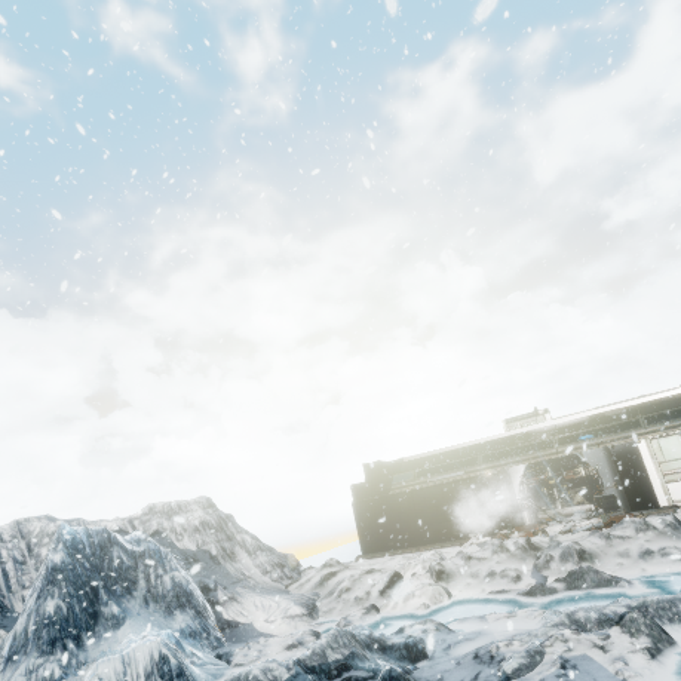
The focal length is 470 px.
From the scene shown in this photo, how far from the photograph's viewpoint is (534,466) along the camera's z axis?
2758cm

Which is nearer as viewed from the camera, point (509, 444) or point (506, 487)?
point (506, 487)

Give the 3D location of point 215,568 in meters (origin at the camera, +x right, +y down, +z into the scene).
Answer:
(-5.42, 10.18, 20.30)

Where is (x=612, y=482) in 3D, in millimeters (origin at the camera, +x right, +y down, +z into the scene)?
(11147, 5991, 18717)

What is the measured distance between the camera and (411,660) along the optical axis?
1020 cm

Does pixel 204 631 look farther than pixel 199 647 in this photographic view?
Yes

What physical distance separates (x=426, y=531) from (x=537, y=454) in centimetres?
654

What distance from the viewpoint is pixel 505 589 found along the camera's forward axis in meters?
14.8

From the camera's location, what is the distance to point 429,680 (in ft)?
28.9

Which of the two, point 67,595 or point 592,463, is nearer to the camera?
point 67,595

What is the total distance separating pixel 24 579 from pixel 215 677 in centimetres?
1040

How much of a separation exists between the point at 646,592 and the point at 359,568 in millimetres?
11850

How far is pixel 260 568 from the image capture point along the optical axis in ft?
70.3

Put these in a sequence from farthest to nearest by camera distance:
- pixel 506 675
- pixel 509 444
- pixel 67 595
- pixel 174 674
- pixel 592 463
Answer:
pixel 509 444 > pixel 592 463 > pixel 67 595 > pixel 174 674 > pixel 506 675

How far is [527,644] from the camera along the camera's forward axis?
30.7ft

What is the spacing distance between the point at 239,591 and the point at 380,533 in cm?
796

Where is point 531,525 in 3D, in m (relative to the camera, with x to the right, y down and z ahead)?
(8.23, 8.11, 19.57)

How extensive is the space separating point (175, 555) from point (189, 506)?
12.1 ft

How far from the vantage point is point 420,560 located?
18051 millimetres

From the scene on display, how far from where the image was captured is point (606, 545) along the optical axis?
15.2 m

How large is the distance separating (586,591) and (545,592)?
3.71 feet

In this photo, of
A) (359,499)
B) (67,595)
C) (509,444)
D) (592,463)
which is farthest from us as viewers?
(359,499)

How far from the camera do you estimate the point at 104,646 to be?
1399cm
